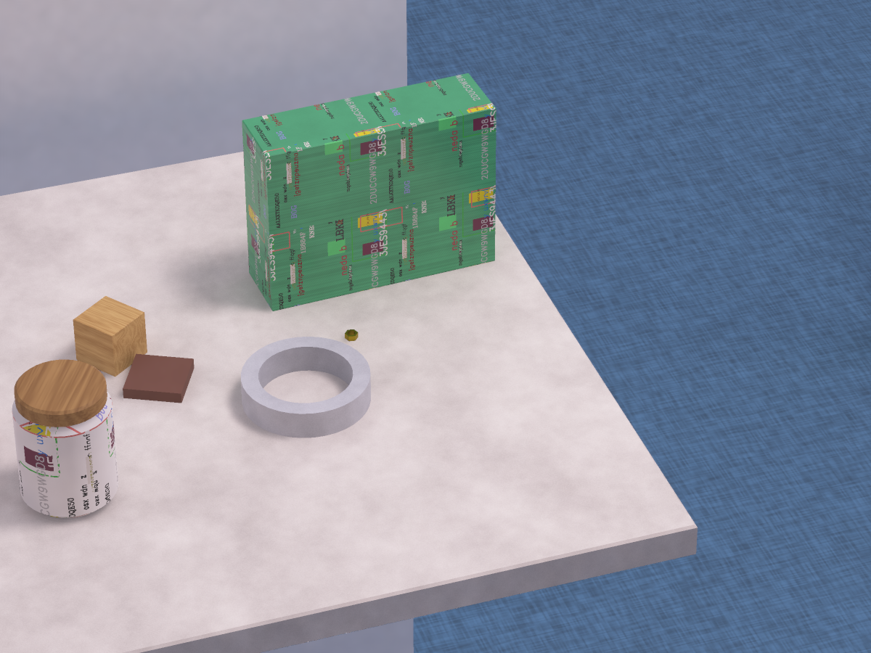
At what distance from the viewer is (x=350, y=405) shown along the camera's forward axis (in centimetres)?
247.6

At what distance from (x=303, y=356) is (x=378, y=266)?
0.434ft

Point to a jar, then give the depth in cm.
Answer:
(64, 439), 234.3 cm

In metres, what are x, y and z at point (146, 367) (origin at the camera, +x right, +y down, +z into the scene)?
(-0.234, 0.033, 2.537)

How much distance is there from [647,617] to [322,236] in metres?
1.233

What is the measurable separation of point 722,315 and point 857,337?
18.3 cm

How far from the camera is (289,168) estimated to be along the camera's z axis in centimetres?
254.1

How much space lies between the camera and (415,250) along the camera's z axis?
263.6 centimetres

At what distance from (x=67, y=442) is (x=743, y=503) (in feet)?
5.472

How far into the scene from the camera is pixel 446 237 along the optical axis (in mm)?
2641

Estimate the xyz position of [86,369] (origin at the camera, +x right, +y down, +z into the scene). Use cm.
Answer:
(-26.5, 3.3, 237.6)

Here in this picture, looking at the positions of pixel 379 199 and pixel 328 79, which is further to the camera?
pixel 328 79

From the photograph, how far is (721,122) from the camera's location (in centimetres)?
459.5

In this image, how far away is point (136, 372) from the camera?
253.1 centimetres

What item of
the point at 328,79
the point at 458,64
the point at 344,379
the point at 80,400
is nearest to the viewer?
the point at 80,400

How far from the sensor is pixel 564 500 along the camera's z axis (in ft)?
7.905

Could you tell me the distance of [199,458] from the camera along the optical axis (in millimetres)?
2454

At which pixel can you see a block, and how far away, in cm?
(109, 335), 251.9 cm

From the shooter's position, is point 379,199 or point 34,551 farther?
point 379,199
